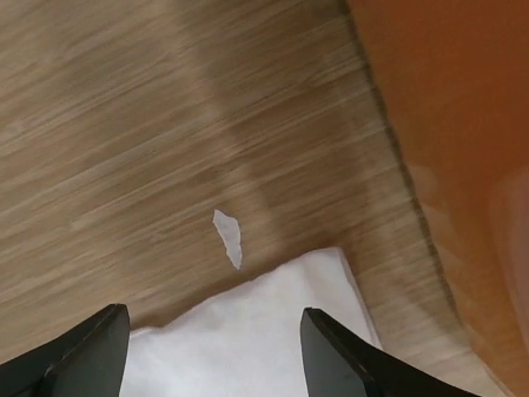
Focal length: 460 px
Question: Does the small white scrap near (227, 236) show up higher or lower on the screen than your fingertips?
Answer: Higher.

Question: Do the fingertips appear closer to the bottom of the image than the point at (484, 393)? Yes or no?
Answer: No.

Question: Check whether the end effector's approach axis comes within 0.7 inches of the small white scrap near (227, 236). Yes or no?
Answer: No.

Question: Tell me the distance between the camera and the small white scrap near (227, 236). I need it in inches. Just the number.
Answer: 8

